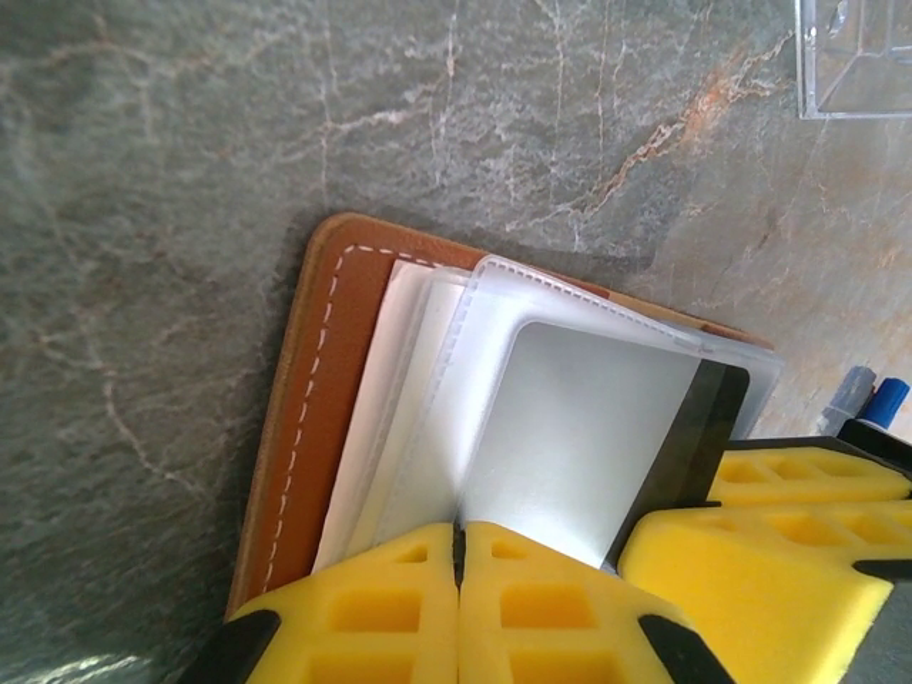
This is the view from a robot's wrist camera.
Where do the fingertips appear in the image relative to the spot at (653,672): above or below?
above
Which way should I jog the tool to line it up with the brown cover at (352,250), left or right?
left
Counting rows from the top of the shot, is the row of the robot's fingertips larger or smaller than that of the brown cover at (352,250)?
larger
